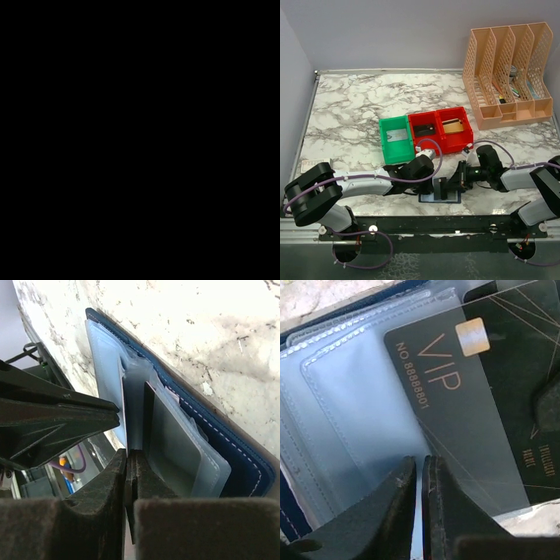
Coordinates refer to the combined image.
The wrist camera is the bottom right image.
<question>Calculate the distance from the surface at 293,472 to the surface at 293,358. (in cm) A rough figure will do.</question>
<answer>4</answer>
<question>How far from the camera would you say the surface at 450,374 is, in cm? A rough figure will do.</question>
<answer>14</answer>
<question>Say whether the surface at 525,518 is located less than 10cm from the camera that shot this. Return a boolean.</question>
<answer>false</answer>
<question>what is distance between the surface at 450,374 and the surface at 525,518
(in cm) A rough figure will do.</question>
<answer>9</answer>
<question>Could you tell me how far apart the surface at 403,290 and the surface at 499,301 really are, in cm? A rough figure will do.</question>
<answer>3</answer>
<question>Report the depth value at the surface at 432,342. (in cm) A rough figure will do.</question>
<answer>13</answer>
<question>How far off is the surface at 293,472 from whoever took this picture, in cm? A rough figure will do.</question>
<answer>13</answer>
<question>Give me the depth of the surface at 499,301. (in cm) A rough figure will do.</question>
<answer>13</answer>
